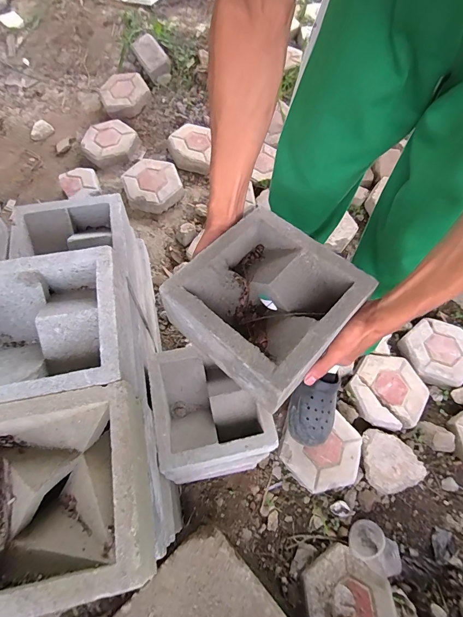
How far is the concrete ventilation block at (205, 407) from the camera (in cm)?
61.8
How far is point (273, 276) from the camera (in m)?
0.422
